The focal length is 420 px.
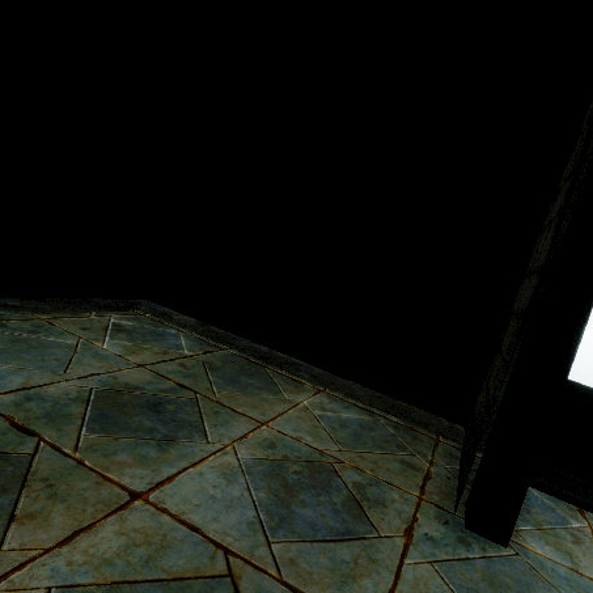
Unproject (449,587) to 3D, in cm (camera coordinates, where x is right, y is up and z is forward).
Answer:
(74, -140, 196)

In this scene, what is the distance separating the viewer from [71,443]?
7.78ft

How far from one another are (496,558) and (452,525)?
0.94ft

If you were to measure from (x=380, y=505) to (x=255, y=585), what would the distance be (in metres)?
1.02

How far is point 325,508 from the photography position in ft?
7.67

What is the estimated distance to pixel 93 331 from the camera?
4173mm

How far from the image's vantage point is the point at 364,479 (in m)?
2.75

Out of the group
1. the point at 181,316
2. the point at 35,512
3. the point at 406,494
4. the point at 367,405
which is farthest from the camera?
the point at 181,316

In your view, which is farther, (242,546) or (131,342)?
(131,342)

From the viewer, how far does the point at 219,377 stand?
12.7 feet

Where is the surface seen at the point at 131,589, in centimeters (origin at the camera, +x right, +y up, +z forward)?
(-58, -105, 159)

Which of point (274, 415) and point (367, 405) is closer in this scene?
point (274, 415)

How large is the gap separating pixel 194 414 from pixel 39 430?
916 mm

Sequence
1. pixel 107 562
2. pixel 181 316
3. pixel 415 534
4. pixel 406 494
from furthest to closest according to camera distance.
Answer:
pixel 181 316, pixel 406 494, pixel 415 534, pixel 107 562

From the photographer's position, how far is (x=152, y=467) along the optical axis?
7.63 feet

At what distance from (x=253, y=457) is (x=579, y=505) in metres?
2.67

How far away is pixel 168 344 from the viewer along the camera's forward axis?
173 inches

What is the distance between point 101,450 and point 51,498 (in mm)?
422

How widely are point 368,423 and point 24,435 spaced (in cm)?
251

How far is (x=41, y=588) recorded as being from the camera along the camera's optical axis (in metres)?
1.53

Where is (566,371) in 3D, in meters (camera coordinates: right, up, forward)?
(1.55, -0.43, 2.25)

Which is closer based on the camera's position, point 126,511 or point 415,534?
point 126,511

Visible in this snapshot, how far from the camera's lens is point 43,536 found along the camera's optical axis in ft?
5.72
